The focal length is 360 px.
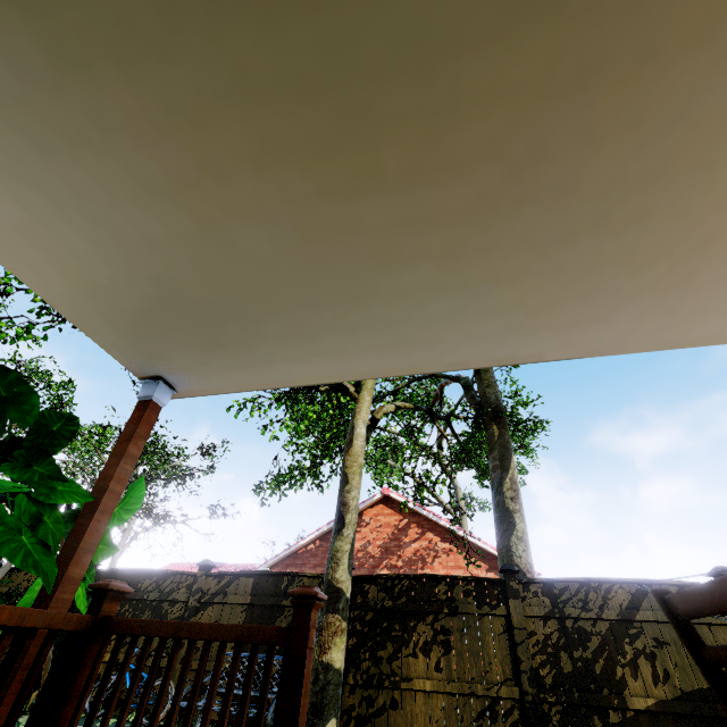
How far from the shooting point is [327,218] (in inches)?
71.2

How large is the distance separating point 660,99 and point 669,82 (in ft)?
0.17

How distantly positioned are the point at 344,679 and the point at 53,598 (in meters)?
5.70

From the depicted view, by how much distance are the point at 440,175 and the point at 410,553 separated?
15595mm

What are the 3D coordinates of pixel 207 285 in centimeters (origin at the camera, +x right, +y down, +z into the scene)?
(-94, -47, 219)

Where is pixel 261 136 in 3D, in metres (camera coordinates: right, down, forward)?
(-0.43, -0.96, 1.53)

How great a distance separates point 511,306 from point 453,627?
6202mm

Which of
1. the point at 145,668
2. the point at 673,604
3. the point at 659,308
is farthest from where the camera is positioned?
the point at 145,668

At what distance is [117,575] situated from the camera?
8070 mm

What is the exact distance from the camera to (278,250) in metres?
1.97

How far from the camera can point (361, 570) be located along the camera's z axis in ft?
48.1

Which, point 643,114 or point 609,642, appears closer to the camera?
point 643,114

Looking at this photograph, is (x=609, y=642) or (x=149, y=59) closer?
(x=149, y=59)

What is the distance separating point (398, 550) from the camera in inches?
583

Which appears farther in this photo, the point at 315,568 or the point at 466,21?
the point at 315,568

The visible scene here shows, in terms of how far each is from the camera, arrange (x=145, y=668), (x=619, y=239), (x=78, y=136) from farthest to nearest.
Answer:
(x=145, y=668)
(x=619, y=239)
(x=78, y=136)

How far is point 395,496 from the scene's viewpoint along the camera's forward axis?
52.0 feet

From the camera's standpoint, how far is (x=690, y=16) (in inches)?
46.6

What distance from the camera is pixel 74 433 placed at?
226cm

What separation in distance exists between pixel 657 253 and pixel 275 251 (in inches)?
78.1

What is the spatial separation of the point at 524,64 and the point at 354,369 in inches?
76.6

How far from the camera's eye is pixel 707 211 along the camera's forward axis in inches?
66.0

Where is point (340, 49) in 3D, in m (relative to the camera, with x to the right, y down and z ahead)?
(-0.08, -1.12, 1.30)
